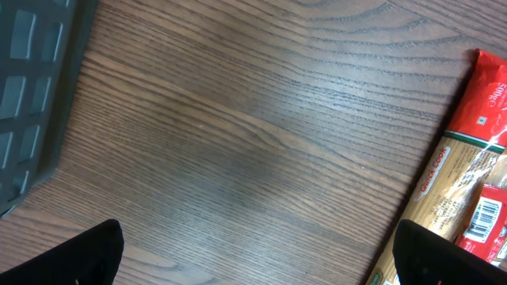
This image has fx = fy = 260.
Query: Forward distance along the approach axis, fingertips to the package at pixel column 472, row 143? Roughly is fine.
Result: About 11 cm
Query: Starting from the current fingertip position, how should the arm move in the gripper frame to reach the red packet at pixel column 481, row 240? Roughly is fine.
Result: 17 cm right, 7 cm down, 7 cm forward
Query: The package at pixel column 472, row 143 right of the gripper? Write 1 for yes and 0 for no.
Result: 1
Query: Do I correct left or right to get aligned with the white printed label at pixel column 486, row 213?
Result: Right
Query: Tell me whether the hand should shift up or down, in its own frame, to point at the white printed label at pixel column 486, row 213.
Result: Down
